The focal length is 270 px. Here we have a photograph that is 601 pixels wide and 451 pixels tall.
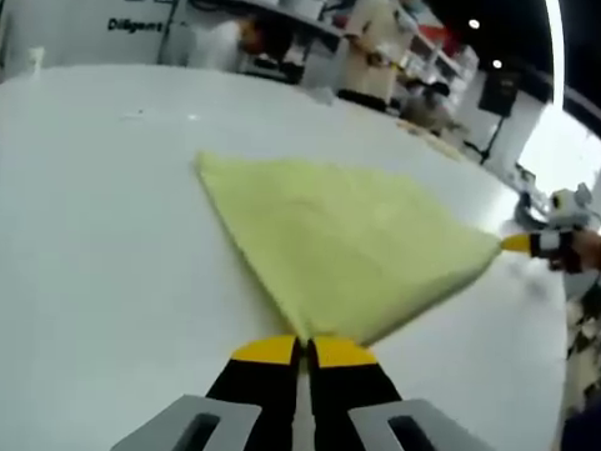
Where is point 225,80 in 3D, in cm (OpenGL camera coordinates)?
(-23.1, 44.2, -70.5)

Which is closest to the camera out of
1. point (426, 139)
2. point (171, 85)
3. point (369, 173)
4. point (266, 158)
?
point (266, 158)

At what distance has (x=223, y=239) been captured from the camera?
0.184 meters

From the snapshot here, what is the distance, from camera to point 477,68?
11.959 ft

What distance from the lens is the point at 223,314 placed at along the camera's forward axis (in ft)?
0.450

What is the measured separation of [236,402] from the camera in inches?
2.40

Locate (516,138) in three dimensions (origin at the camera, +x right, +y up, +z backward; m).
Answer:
(4.006, 1.597, -3.509)

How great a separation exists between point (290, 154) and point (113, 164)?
0.229m

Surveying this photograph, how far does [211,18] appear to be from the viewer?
5.803 ft

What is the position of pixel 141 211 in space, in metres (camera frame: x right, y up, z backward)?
(-0.119, 0.010, -0.175)

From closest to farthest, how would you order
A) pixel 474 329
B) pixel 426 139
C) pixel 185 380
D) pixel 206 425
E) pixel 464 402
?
pixel 206 425 → pixel 185 380 → pixel 464 402 → pixel 474 329 → pixel 426 139

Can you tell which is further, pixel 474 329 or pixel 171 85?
pixel 171 85

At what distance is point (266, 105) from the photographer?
559 millimetres

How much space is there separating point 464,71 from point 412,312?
533.5cm

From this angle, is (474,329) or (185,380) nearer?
(185,380)

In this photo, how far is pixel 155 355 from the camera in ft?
0.340

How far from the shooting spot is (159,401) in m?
0.087

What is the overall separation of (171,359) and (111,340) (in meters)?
0.033

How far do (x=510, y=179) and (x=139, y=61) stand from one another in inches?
171.90

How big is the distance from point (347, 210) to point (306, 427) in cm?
20.5

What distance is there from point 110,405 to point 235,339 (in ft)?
0.250

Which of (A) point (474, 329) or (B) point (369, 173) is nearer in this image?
(A) point (474, 329)

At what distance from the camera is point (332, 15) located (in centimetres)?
208.3
